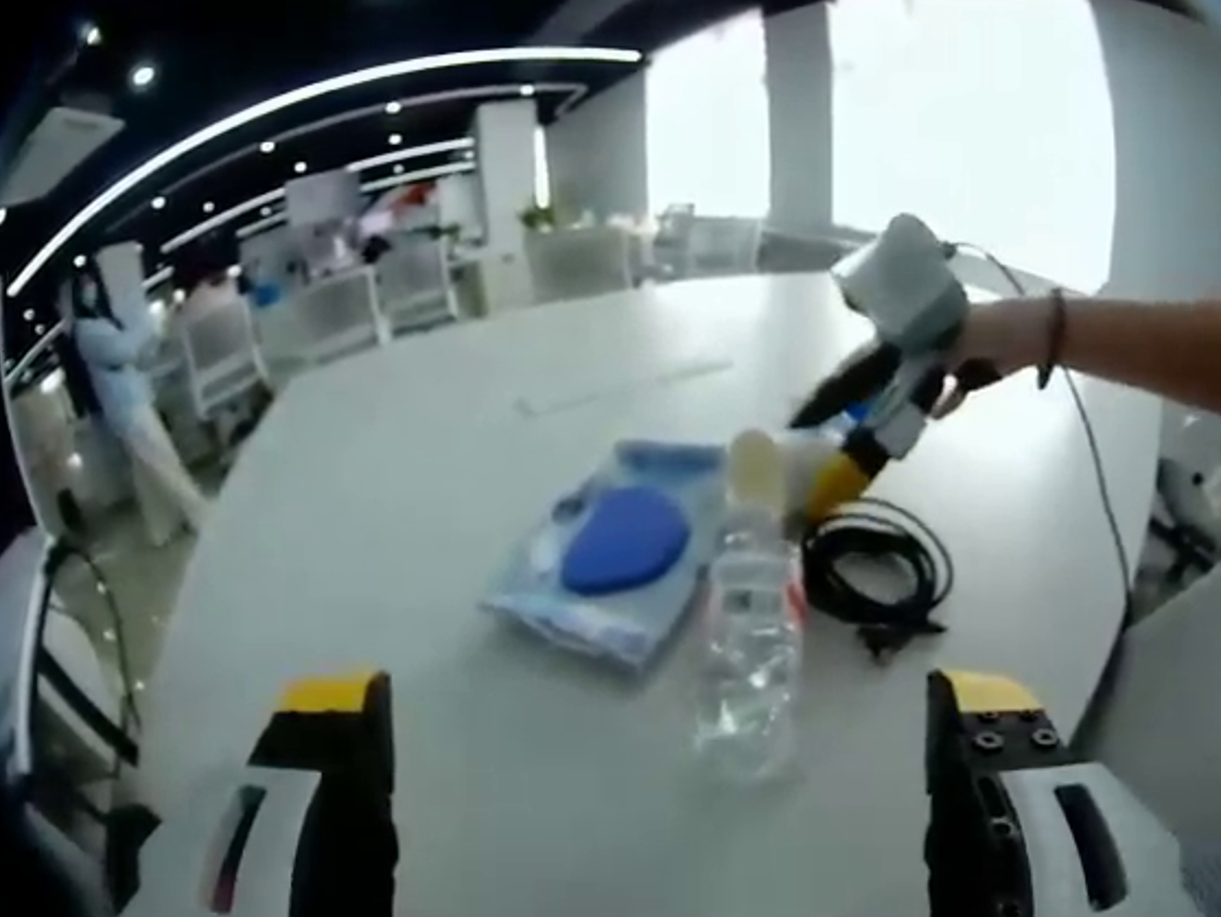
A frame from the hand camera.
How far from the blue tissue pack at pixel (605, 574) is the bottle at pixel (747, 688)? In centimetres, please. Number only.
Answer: 13.0
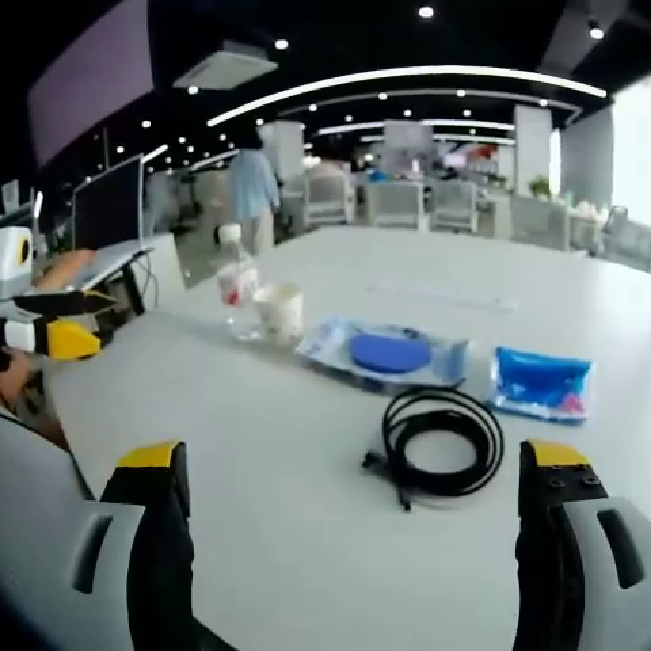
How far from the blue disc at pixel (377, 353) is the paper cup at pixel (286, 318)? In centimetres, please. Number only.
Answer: 12.7
